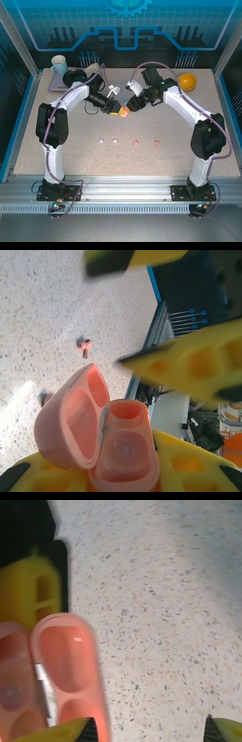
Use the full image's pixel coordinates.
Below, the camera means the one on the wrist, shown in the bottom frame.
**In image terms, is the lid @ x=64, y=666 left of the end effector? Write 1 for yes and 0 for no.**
1

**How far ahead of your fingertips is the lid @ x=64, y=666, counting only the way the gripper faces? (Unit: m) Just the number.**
0.019

